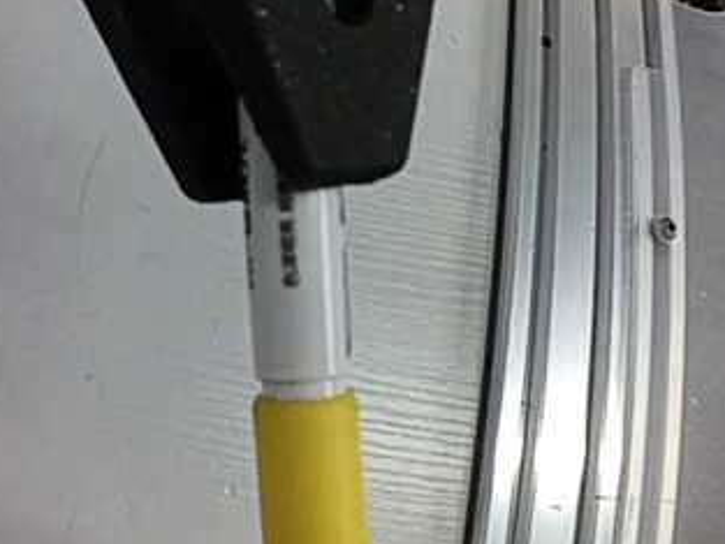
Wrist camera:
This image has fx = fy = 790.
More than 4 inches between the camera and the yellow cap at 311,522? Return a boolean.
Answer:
False
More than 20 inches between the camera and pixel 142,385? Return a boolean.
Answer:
False
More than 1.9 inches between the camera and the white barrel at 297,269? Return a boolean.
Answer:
True
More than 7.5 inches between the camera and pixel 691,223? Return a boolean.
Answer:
True
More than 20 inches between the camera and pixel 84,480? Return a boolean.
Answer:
False
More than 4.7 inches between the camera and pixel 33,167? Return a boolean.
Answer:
True
